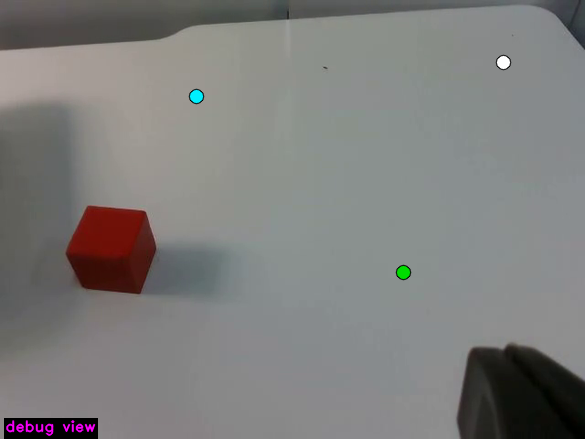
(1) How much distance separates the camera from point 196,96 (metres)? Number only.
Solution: 0.631
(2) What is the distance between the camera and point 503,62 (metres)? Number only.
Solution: 0.666
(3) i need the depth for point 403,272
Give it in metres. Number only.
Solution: 0.467
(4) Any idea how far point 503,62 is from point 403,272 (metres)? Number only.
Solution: 0.346
